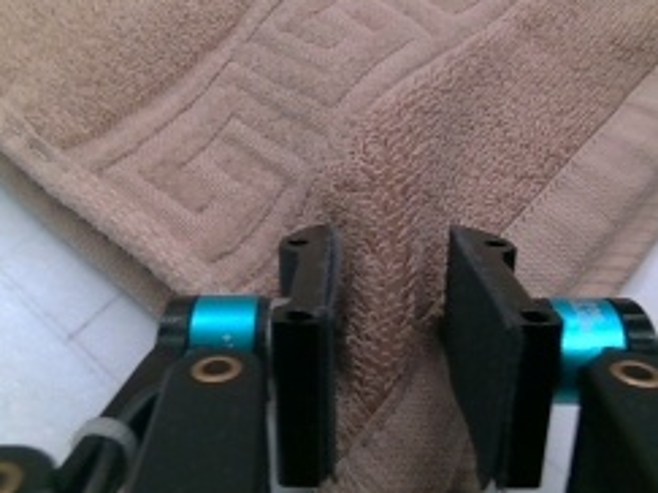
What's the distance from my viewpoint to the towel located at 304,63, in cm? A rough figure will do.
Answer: 14
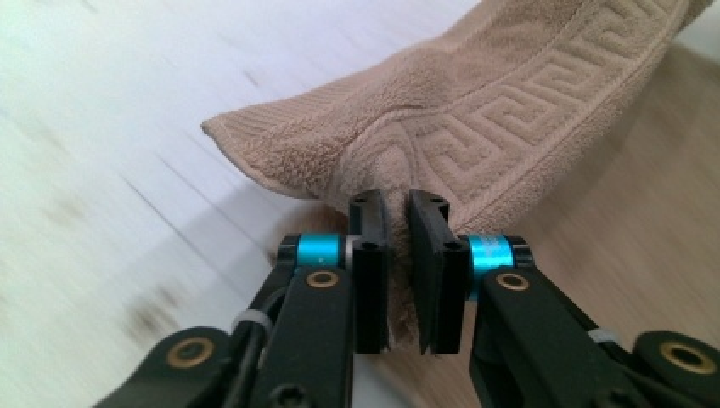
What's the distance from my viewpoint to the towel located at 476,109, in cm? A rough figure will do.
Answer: 18
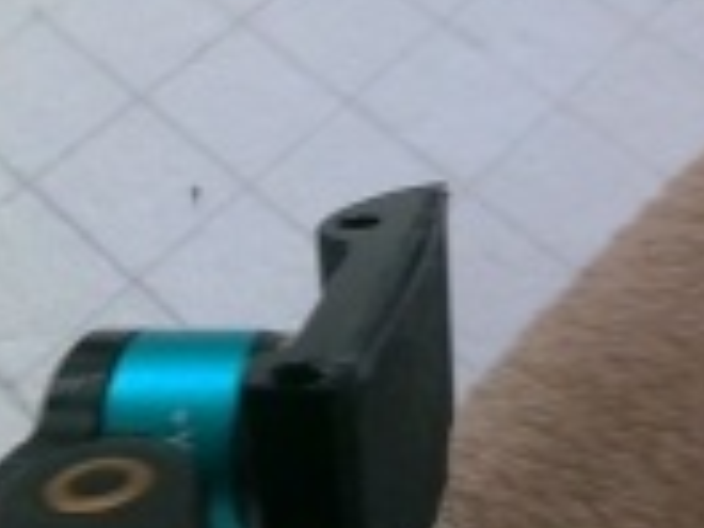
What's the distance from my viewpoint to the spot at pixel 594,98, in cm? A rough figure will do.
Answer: 17
